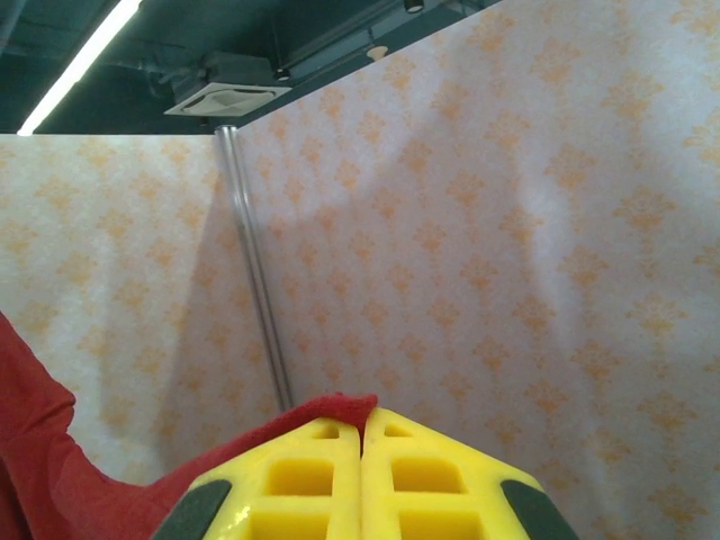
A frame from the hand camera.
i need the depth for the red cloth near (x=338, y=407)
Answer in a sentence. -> It's about 0.087 metres away.
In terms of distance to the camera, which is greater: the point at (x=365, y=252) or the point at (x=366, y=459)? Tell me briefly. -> Farther: the point at (x=365, y=252)
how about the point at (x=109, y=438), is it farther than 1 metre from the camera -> No.
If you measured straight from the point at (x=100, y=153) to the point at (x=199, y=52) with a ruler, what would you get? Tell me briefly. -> Around 4.404 metres, point to point.
